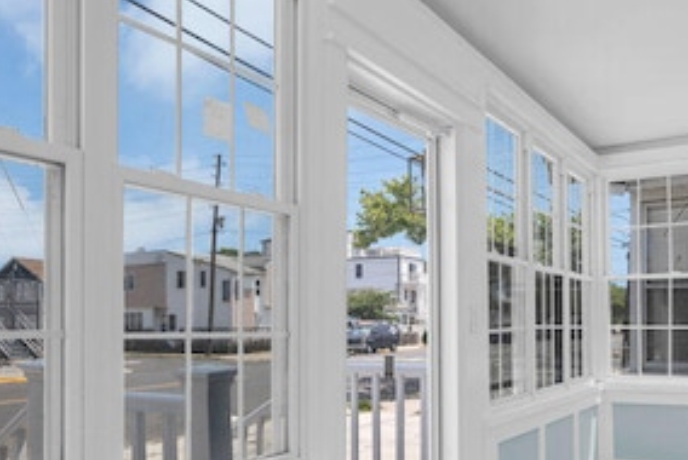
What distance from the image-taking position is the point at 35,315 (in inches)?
65.8

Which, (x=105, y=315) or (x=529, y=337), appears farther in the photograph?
(x=529, y=337)

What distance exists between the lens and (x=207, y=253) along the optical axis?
213 cm

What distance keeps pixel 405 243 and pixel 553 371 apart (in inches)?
54.6

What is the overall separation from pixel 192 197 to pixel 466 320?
1807mm

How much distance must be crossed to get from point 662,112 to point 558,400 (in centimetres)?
209

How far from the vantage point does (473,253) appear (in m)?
3.58

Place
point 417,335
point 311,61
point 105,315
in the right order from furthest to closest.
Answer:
point 417,335
point 311,61
point 105,315

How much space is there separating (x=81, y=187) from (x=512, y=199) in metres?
2.97

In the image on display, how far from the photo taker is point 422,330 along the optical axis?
148 inches

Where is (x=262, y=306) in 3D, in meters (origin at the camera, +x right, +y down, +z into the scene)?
(-0.26, 0.26, 2.31)

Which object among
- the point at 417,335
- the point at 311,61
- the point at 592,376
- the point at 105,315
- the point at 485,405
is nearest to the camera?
the point at 105,315

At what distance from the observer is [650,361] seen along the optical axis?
18.3 feet

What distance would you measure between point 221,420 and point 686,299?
180 inches

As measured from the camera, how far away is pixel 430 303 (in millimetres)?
3508

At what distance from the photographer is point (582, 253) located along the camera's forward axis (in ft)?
18.2

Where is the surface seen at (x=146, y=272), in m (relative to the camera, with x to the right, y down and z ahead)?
(-0.53, 0.12, 1.94)

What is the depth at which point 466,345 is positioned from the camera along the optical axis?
11.3 feet

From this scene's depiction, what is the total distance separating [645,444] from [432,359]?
2949mm

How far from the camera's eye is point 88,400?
1696mm

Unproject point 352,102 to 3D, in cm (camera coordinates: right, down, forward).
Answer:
(4, -52, 313)

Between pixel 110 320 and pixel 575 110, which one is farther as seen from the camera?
pixel 575 110
